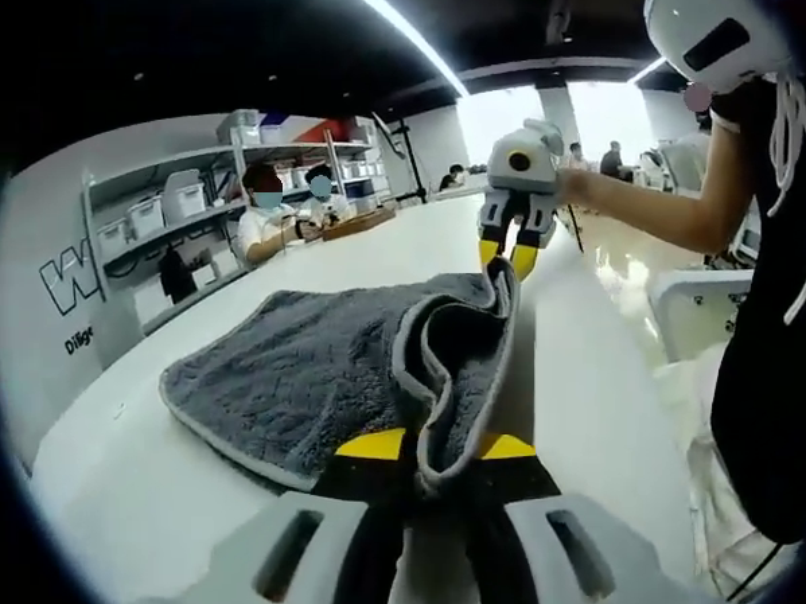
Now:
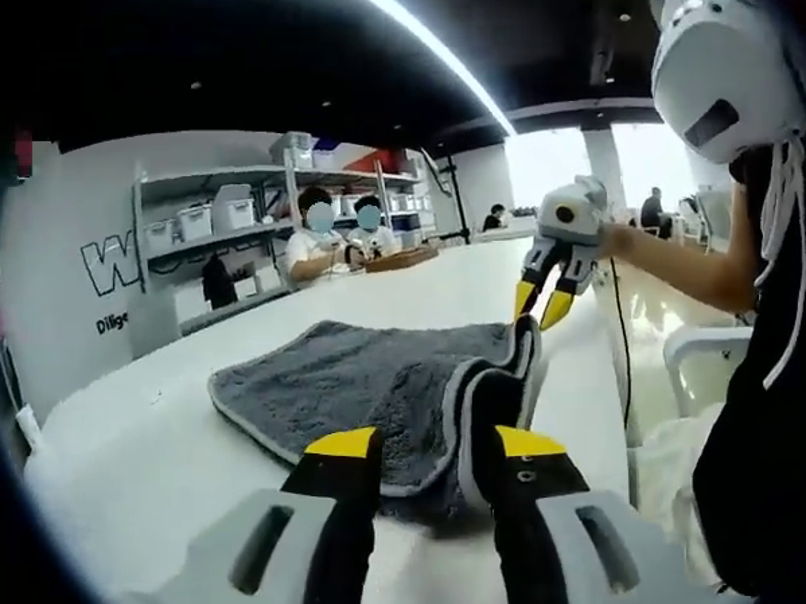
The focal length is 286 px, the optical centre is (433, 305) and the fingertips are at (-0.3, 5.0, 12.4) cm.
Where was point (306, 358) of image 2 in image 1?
[261, 336]
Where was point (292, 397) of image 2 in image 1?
[247, 385]
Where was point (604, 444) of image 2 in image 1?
[615, 393]
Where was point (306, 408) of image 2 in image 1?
[263, 395]
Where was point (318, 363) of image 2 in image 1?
[273, 340]
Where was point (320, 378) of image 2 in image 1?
[277, 357]
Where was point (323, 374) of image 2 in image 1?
[280, 351]
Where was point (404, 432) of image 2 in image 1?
[385, 411]
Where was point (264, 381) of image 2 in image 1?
[217, 370]
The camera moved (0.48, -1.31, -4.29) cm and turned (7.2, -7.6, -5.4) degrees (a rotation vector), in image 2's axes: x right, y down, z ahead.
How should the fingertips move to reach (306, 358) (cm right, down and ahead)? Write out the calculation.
Match in image 1: (261, 336)
Lens distortion: too large to triangulate
Depth by eye ≈ 32.3 cm
Right of the camera ≈ -15.7 cm
Down from the camera ≈ 6.6 cm
Offset = (right, down, depth) - fingertips = (-15.7, 6.6, 32.3) - (-0.3, 5.0, 12.4) = (-15.4, 1.6, 19.9) cm
Between the fingers? no
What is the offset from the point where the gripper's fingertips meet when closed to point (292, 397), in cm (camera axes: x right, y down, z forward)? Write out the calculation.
Match in image 1: (247, 385)
Lens distortion: too large to triangulate
Depth by eye ≈ 23.8 cm
Right of the camera ≈ -13.4 cm
Down from the camera ≈ 8.8 cm
Offset = (right, down, depth) - fingertips = (-13.4, 8.8, 23.8) - (-0.3, 5.0, 12.4) = (-13.1, 3.8, 11.4) cm
Between the fingers? no
